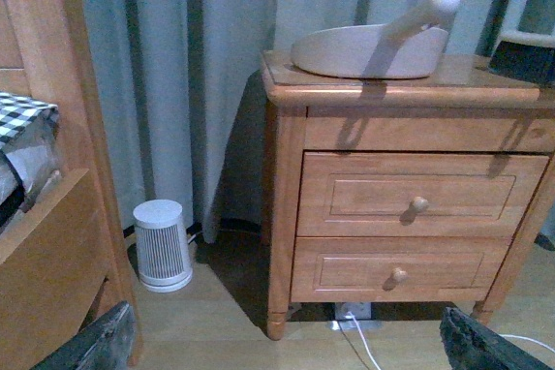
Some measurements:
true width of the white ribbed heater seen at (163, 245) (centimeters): 11.9
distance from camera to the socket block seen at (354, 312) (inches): 33.8
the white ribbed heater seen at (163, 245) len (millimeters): 220
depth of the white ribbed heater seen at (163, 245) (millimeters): 865
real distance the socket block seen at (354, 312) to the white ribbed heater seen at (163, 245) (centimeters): 45.3
